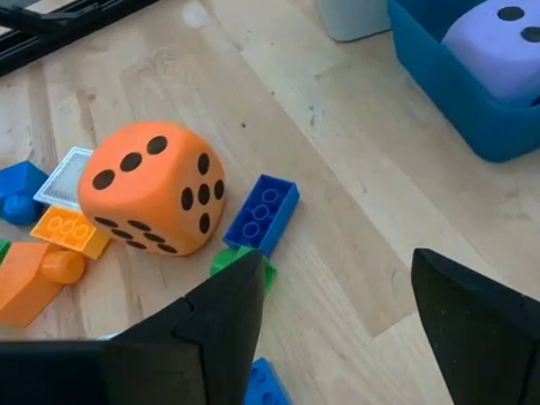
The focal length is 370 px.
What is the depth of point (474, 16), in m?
0.264
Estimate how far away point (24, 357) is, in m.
0.034
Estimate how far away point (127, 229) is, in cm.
26.6
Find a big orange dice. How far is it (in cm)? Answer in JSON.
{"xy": [152, 181], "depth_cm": 24.6}
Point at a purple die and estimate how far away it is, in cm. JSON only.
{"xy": [521, 40], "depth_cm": 24.2}
